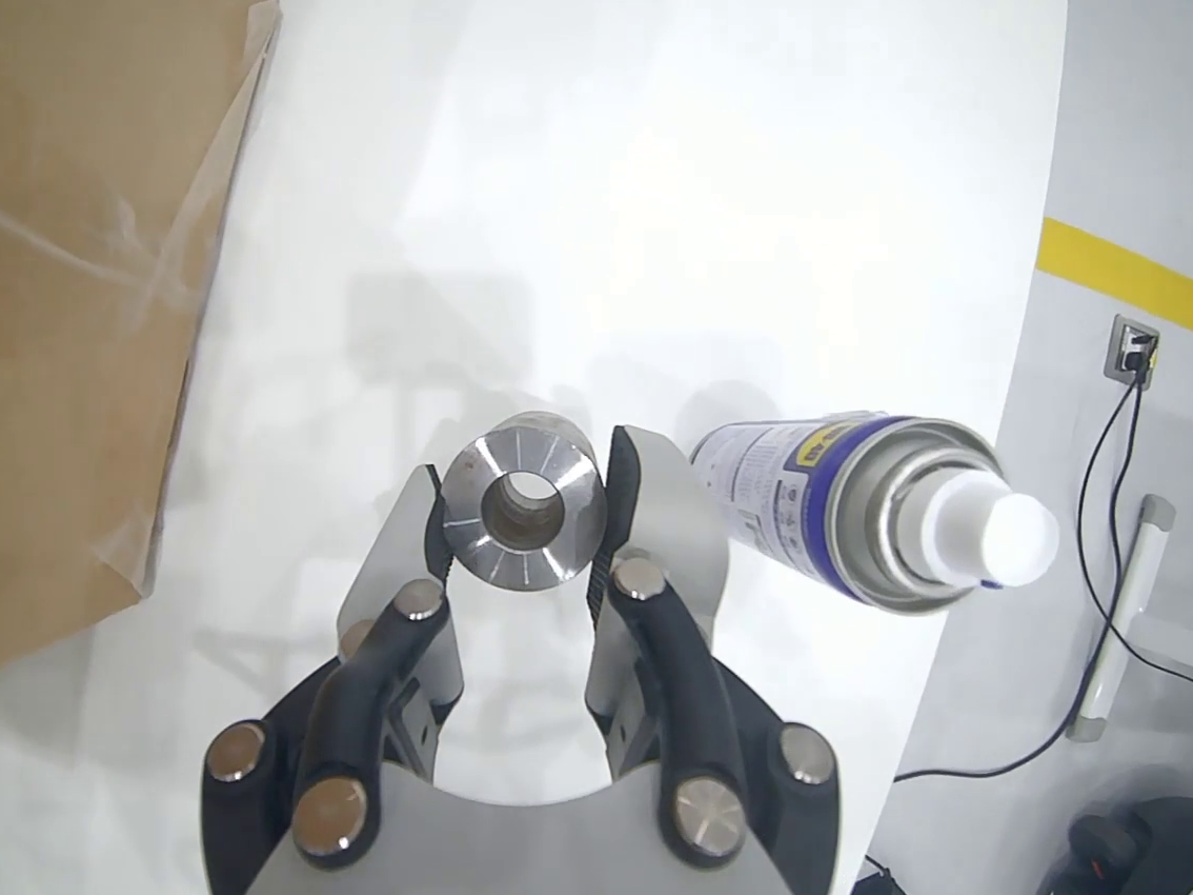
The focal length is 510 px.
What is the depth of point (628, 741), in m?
0.08
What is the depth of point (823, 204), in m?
0.19
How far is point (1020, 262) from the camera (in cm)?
19.3
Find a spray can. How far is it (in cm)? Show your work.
Location: (824, 510)
Edges: (864, 604), (882, 413)
Size in the image = √((882 − 864)² + (604 − 413)²) = 192 px
True size ≈ 4.3 cm
Depth = focal length × true size ÷ size in the image = 510 × 4.3 ÷ 192 = 11.4 cm
